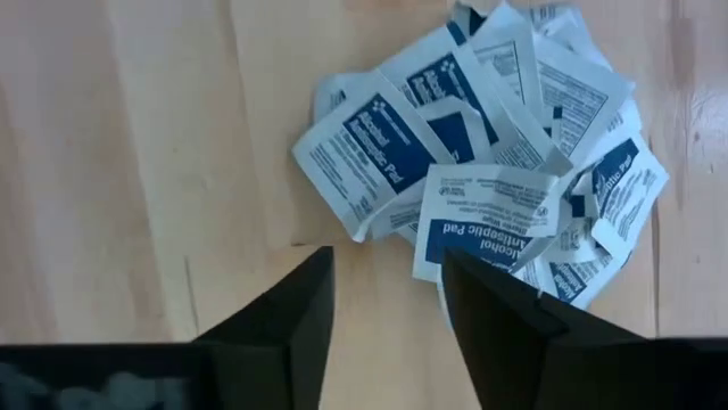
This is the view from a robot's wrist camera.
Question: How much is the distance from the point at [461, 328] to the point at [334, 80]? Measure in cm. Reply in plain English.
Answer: The real-world distance between the point at [461, 328] and the point at [334, 80] is approximately 10.3 centimetres.

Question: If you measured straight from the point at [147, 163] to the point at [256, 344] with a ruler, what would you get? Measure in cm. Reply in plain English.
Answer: A straight line from the point at [147, 163] to the point at [256, 344] would be 12.5 centimetres long.

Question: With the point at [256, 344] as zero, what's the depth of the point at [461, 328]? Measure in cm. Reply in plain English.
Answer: Taking the point at [256, 344] as the reference, the point at [461, 328] is farther away by 4.2 centimetres.

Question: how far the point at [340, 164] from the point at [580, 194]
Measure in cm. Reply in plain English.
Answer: Straight-line distance, the point at [340, 164] to the point at [580, 194]: 9.7 centimetres.

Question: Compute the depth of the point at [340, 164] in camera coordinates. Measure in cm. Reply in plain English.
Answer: The distance from the camera to the point at [340, 164] comes out to 14.5 centimetres.

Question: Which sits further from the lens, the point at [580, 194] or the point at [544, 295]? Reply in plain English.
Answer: As for the point at [544, 295] and the point at [580, 194], the farther away is the point at [580, 194].

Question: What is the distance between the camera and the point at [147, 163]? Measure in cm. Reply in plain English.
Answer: The depth of the point at [147, 163] is 15.1 centimetres.

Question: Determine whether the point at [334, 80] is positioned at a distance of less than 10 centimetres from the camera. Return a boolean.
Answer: false

